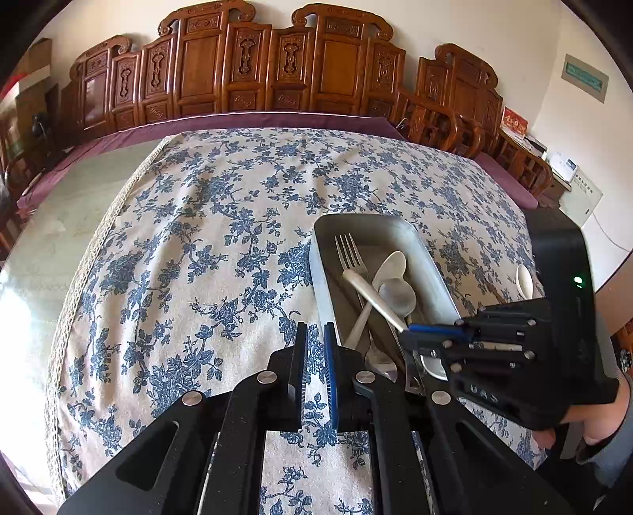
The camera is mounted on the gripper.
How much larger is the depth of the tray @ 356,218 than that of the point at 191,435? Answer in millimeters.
About 220 millimeters
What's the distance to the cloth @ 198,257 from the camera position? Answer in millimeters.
About 267 millimeters
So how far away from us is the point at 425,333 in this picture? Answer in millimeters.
About 175 millimeters
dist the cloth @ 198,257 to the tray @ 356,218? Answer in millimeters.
About 192 millimeters
